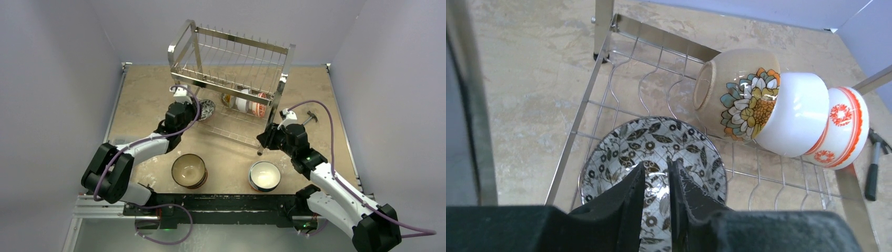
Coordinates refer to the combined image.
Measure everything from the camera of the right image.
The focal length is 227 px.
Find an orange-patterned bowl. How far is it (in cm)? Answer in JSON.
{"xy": [848, 126], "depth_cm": 25.4}
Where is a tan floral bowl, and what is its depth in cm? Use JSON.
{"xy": [737, 94], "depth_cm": 22.1}
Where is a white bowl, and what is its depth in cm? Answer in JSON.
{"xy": [796, 112], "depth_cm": 24.2}
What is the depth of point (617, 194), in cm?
9.2
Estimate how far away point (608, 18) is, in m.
0.263
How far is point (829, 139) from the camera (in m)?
0.263
